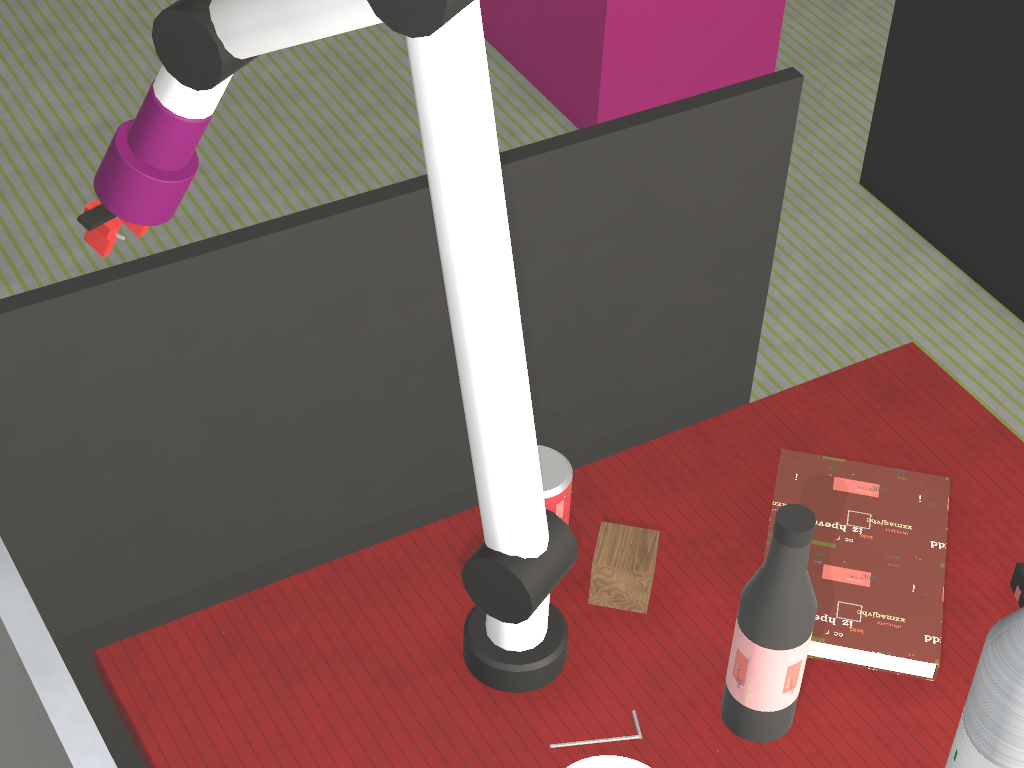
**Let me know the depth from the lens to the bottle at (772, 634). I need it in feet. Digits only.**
4.7

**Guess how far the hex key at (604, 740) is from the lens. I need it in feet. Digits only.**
5.0

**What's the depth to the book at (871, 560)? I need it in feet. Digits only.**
5.4

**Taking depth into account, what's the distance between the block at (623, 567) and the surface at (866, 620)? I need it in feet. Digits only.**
0.7

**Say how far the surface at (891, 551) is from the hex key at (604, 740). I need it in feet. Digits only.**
1.1

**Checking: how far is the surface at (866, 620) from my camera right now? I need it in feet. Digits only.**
5.3

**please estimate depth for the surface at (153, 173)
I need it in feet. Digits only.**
4.9

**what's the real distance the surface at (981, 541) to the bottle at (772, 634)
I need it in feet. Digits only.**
1.2

